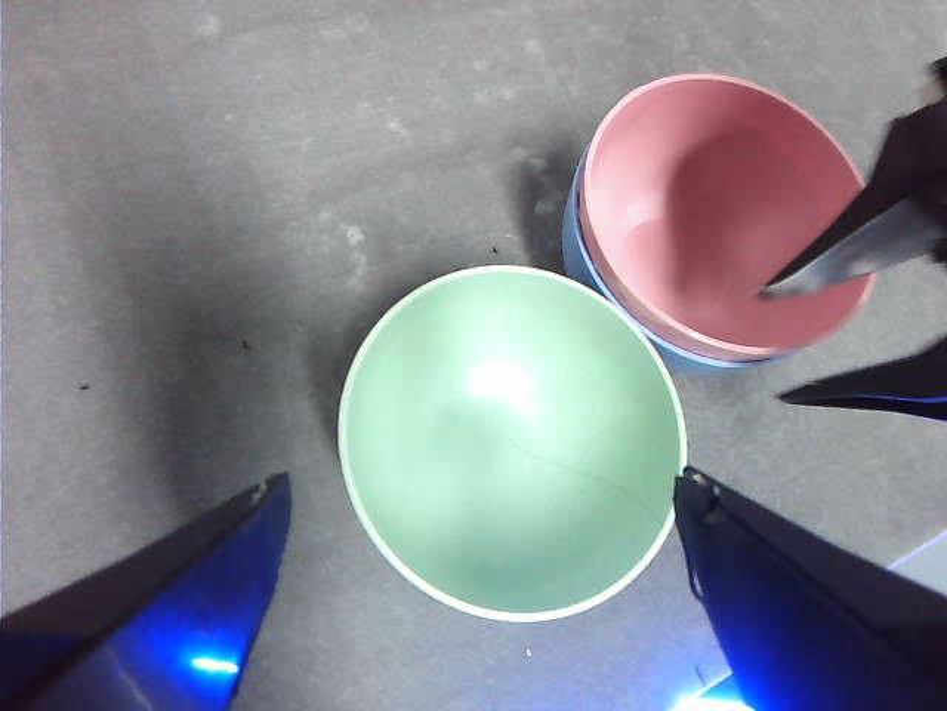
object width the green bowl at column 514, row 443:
14.7 centimeters.
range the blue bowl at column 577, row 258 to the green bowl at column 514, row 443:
10.1 centimeters.
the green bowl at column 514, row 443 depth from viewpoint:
35.2 centimeters.
